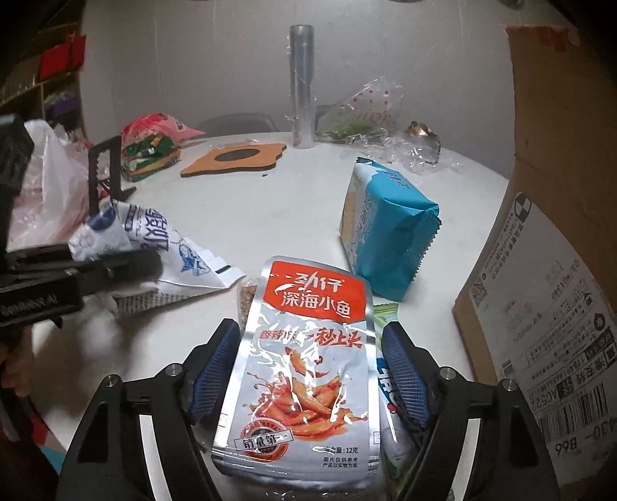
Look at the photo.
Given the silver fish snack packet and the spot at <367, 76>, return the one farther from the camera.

spot at <367, 76>

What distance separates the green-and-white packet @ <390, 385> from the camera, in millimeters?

100

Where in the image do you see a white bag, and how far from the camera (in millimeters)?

<155, 243>, 134 mm

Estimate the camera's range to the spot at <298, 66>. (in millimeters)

371

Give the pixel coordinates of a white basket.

can't see any white basket

